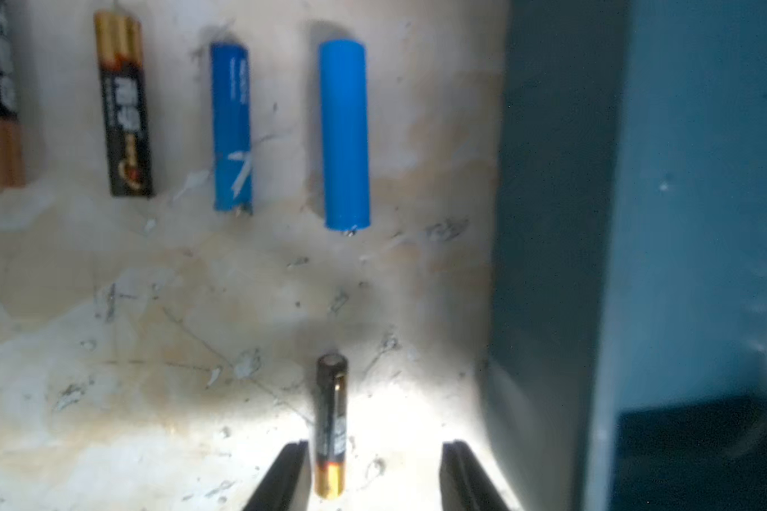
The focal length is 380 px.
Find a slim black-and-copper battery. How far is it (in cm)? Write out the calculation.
Location: (331, 428)
Opposite edges: (330, 499), (332, 353)
Size in the image = √((332 − 330)² + (499 − 353)²) = 146 px
Actual size ≈ 4.5 cm
Distance = focal length × actual size / size in the image = 380 × 4.5 / 146 = 11.7 cm
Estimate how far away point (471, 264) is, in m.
0.132
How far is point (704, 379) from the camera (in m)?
0.155
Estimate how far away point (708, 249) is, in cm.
14.7
